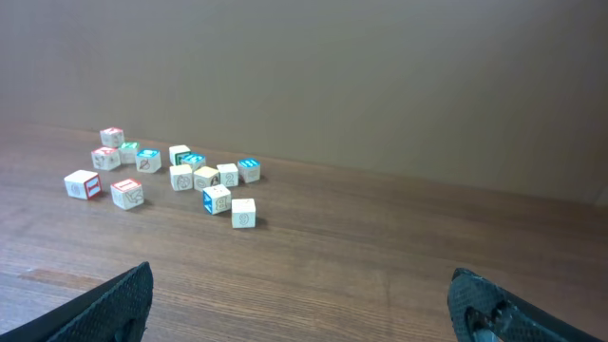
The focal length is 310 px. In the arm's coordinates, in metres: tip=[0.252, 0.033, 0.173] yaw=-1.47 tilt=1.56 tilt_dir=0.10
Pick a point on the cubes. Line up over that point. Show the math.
Cubes: pixel (180, 176)
Going straight down, the gripper lands: below the image
Gap right in the image ≈ -0.173 m
Gap up in the image ≈ 0.359 m
Image right, in the arm's axes = (cos(yaw), sin(yaw)) = (cos(-1.47), sin(-1.47)) = (0.101, -0.995)
Image up, in the arm's axes = (-sin(yaw), cos(yaw)) = (0.995, 0.101)
Move = gap right × image right + gap up × image up = -0.173 × (0.101, -0.995) + 0.359 × (0.995, 0.101) = (0.340, 0.208) m
Target = tip + move = (0.252, 0.033) + (0.340, 0.208) = (0.592, 0.241) m
Distance to move = √(0.340² + 0.208²) = 0.399 m
Already lined up (within 0.02 m)? 0.399 ≥ 0.02, so no
